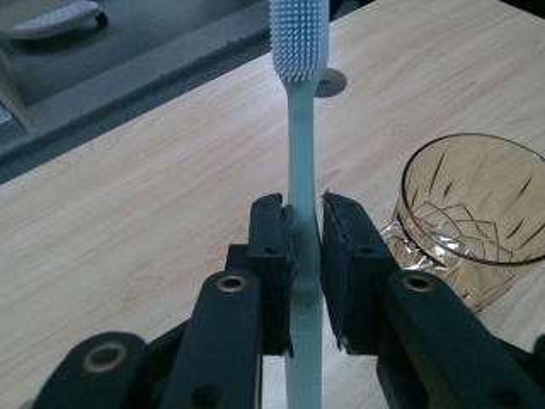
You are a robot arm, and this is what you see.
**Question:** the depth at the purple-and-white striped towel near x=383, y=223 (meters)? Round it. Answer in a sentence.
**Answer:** I can't answer that: there isn't a purple-and-white striped towel in the photo.

**Question:** What's the distance to pixel x=26, y=115 from the camera position (meters)? Round it. Tell me briefly.
**Answer:** Its depth is about 1.4 m.

**Question:** Find the distance between the toothbrush near x=302, y=212 and the camera. Answer in meters. Round it. Tell me briefly.
**Answer:** Close to 0.1 m.

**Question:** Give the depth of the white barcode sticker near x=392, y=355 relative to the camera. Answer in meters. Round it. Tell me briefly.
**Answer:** I can't spot any white barcode sticker.

